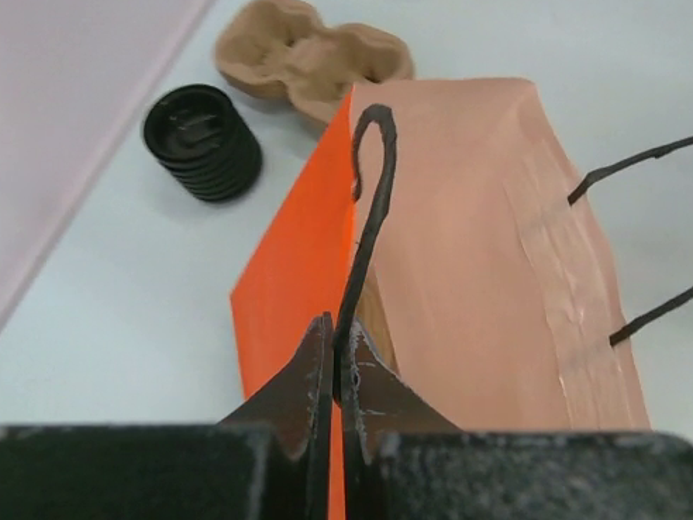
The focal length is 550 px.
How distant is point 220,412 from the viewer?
1.631ft

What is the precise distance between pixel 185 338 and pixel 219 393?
0.068 m

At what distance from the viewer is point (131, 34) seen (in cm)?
63.9

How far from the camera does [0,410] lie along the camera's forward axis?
569 mm

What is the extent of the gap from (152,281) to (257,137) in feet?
0.614

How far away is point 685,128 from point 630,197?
7.8 centimetres

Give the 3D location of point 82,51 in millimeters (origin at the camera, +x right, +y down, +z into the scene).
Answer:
(-288, -227, 597)

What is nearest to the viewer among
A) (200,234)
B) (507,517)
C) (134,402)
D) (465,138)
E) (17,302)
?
(507,517)

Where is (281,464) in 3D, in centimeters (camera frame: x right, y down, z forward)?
(-0.5, 1.5, 4.1)

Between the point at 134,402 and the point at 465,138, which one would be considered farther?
the point at 134,402

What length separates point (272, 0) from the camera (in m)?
0.568

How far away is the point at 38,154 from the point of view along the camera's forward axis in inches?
23.60

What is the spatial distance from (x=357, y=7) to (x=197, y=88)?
0.213 metres

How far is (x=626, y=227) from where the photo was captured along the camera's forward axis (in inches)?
17.71

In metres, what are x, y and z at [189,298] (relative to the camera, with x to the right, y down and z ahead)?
(-0.157, 0.038, 0.547)

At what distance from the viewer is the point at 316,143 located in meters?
0.567

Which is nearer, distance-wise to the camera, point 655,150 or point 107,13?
point 655,150

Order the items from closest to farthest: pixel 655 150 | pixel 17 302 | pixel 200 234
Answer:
pixel 655 150
pixel 200 234
pixel 17 302

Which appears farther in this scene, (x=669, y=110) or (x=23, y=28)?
(x=23, y=28)

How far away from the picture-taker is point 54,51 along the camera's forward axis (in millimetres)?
570

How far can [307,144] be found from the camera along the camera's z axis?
22.39 inches

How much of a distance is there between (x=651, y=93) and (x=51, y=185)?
627 millimetres

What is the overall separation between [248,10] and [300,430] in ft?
1.907
